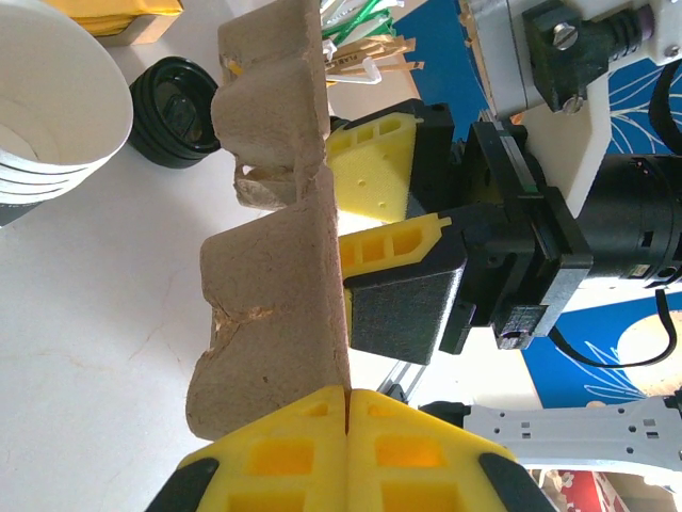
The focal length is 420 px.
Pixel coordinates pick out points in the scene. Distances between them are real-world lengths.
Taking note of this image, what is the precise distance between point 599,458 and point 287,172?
0.401m

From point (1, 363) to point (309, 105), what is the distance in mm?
286

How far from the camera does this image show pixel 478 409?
45.9 cm

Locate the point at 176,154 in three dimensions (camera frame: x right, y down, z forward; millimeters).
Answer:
(-153, -94, 387)

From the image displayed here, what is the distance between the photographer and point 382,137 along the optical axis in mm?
184

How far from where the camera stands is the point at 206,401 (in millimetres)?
126

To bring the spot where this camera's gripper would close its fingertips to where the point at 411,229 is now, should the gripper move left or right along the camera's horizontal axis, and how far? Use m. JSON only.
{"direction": "right", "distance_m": 0.022}

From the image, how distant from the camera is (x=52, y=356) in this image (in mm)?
304

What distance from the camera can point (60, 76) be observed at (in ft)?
0.676

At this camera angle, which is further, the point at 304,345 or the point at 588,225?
the point at 588,225

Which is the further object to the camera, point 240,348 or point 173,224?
point 173,224

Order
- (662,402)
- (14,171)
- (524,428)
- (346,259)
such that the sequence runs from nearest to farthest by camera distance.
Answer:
(346,259), (14,171), (662,402), (524,428)

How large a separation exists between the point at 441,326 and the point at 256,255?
2.67 inches

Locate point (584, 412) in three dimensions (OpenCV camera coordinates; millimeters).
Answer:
(237, 153, 405)

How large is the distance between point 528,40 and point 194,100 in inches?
14.03

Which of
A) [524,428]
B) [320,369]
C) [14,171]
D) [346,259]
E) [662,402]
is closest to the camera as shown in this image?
[320,369]

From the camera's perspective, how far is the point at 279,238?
125 millimetres

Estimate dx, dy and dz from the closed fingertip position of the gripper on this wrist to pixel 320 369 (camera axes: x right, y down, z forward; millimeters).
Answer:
(-7, -6, 13)

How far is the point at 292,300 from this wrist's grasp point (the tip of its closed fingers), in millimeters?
37

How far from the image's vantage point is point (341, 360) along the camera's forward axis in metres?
0.100

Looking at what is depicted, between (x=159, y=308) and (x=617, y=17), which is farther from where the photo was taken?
(x=159, y=308)

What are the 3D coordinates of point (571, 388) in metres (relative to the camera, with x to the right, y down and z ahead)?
(0.400, 0.232, 0.722)

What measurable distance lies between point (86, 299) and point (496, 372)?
69.9cm

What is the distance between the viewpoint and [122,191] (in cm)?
37.9

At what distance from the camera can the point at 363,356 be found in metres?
0.594

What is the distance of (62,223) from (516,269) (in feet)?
1.129

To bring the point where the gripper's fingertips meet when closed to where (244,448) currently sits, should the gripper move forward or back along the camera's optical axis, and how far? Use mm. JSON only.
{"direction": "back", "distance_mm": 27}
